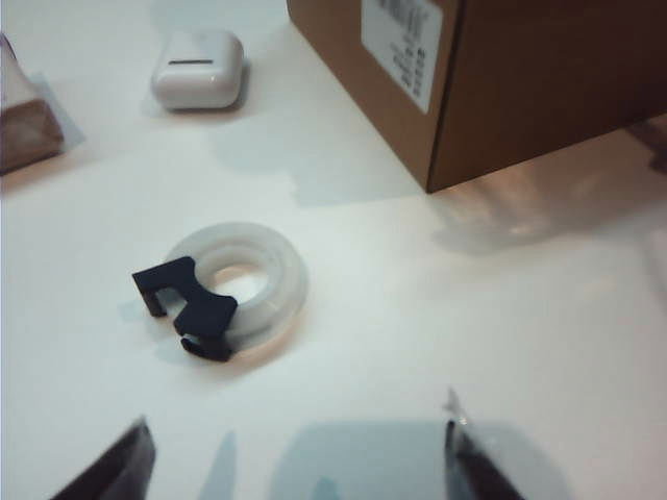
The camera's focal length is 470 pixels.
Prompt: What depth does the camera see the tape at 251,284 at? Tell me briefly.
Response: 18.0 centimeters or so.

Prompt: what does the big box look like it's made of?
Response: brown cardboard

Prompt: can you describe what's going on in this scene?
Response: a whitish translucent ring with a black clip-like piece resting on it sits on a white surface. behind it there's a small white rounded case, part of a brown box at the upper right, and another object cut off at the left edge. the blurry dark tips of what look like gripper fingers show at the bottom.

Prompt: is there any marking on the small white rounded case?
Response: yes, there's a short dark line on its top.

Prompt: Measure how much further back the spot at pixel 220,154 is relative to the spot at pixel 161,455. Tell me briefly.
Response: 8.2 centimeters, approximately.

